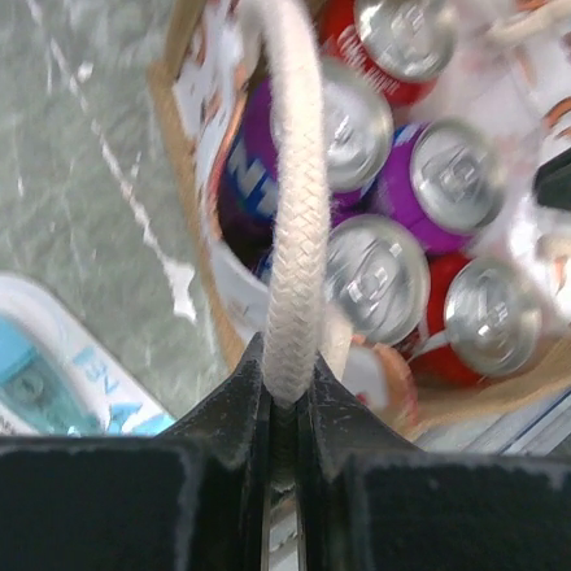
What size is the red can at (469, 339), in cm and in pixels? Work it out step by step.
Real size ≈ 6.1 cm
Edges: (457, 384), (493, 258)
Size in pixels = sqrt((493 - 457)^2 + (384 - 258)^2) = 131 px
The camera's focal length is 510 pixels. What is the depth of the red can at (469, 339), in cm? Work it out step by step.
Distance = focal length * real size / size in pixels = 510 * 6.1 / 131 = 23.7 cm
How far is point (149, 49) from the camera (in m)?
0.294
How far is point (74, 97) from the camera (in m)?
0.275
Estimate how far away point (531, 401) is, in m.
0.201
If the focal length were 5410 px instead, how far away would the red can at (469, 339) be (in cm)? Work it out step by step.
Distance = focal length * real size / size in pixels = 5410 * 6.1 / 131 = 251.9 cm
